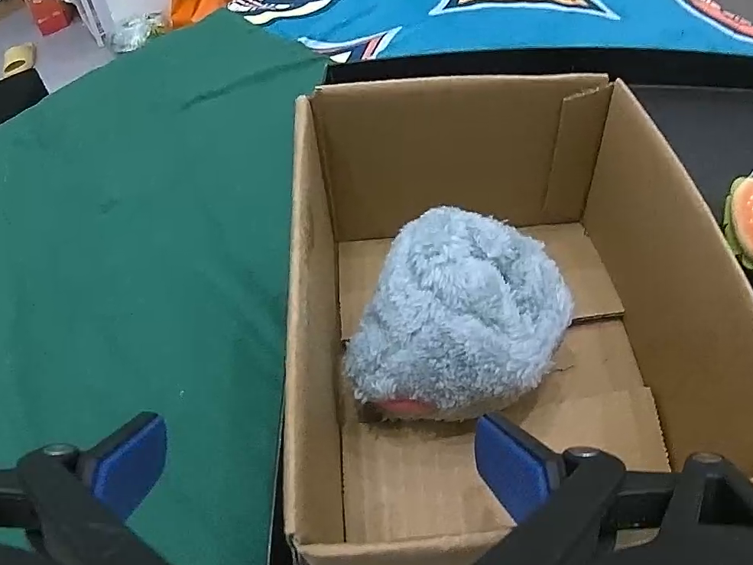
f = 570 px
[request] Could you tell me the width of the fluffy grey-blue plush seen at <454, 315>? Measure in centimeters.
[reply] The span of the fluffy grey-blue plush seen at <454, 315> from edge to edge is 7.5cm.
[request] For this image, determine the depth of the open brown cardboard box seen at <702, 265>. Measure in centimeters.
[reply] In camera coordinates, the open brown cardboard box seen at <702, 265> has a depth of 18.0cm.
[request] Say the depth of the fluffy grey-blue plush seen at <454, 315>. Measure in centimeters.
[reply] The distance from the camera to the fluffy grey-blue plush seen at <454, 315> comes out to 20.6cm.
